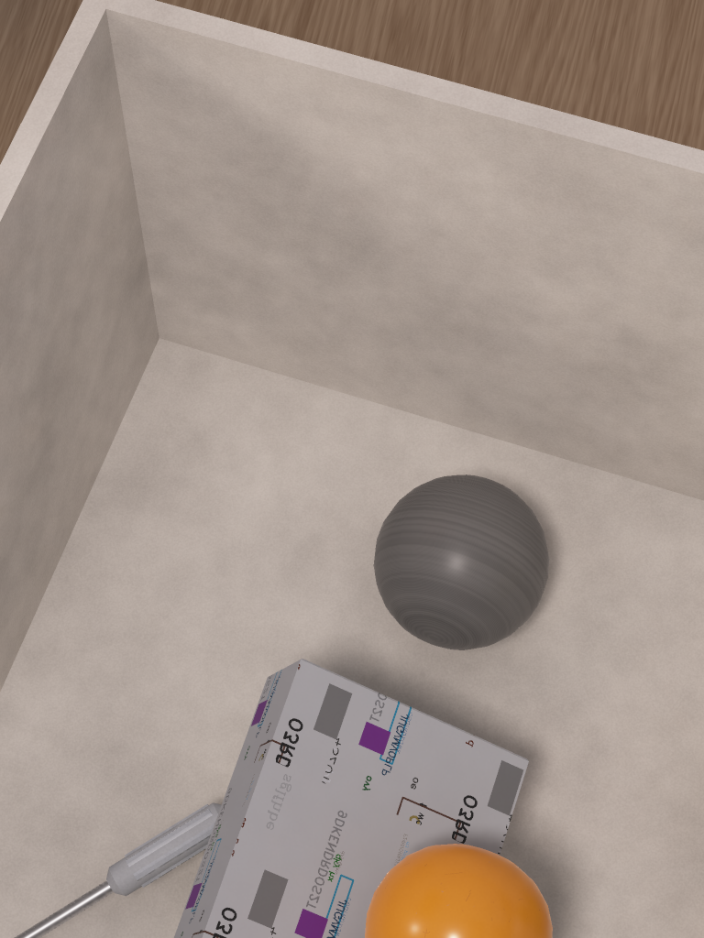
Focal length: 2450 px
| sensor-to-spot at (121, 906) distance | 90.7 cm |
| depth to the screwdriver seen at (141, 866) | 89.2 cm |
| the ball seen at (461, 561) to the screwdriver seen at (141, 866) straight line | 16.1 cm |
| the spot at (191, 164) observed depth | 89.5 cm |
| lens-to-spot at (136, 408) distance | 100.5 cm |
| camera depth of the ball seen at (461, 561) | 90.1 cm |
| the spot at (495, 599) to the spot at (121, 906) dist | 17.9 cm |
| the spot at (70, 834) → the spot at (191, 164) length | 25.5 cm |
